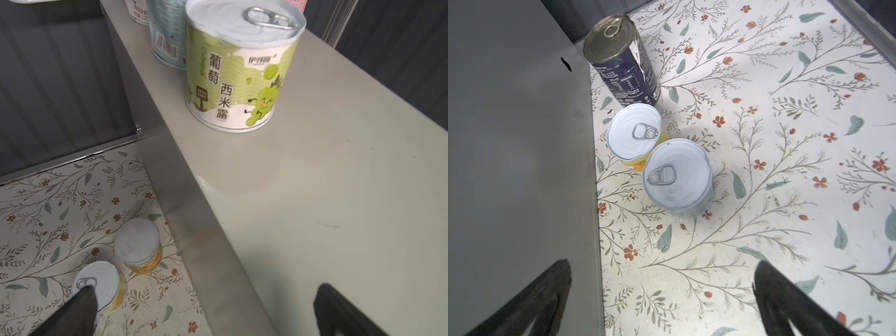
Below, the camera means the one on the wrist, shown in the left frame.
What lateral and vertical jog brings the TCP onto the line toward the green-labelled can @ (242, 61)? Use a full sentence.
Answer: In its own frame, the gripper should go toward the green-labelled can @ (242, 61) by 2.3 cm right and 8.3 cm up.
How far forward until the jaws are level with the green-labelled can @ (242, 61)? Use a full sentence.
Answer: The gripper's remaining advance to be level with the green-labelled can @ (242, 61) is 7.7 cm.
